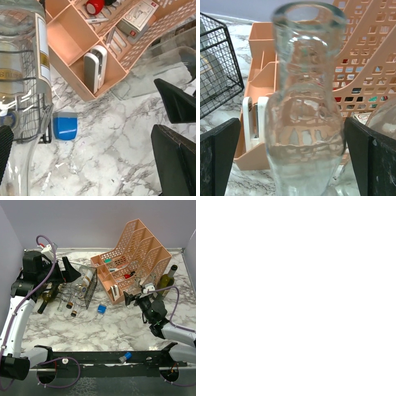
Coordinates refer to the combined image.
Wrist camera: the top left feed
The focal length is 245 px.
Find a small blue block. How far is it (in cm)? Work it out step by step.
Pixel: (65, 125)
Endpoints: (64, 112), (64, 140)
Size in pixels = 140 − 112 = 28 px
Actual size ≈ 5.3 cm
Depth = focal length × actual size / size in pixels = 245 × 5.3 / 28 = 46.4 cm
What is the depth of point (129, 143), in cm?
55.3
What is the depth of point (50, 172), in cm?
44.6
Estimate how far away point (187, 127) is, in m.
0.67
